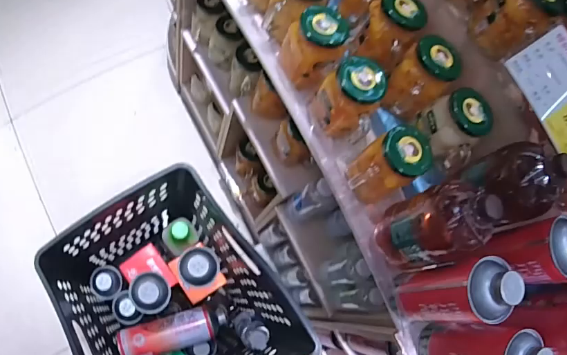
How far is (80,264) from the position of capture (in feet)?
3.008

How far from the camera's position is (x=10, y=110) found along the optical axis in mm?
1327

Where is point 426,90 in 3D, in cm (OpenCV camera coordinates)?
(20.7, -13.4, 59.1)

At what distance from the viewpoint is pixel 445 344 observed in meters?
0.551

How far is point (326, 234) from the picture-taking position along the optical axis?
0.904 m

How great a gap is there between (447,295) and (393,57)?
34.4 centimetres

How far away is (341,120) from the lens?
0.623 m

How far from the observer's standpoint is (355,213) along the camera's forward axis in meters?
0.649

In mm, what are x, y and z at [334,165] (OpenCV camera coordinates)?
(77, -19, 643)

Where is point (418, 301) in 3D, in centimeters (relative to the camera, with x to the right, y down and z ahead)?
(19.1, 16.5, 55.4)

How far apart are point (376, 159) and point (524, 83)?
0.235m

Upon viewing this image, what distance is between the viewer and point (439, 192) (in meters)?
0.511

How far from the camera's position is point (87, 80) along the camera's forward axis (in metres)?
1.394

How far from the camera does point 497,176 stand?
51.1 cm
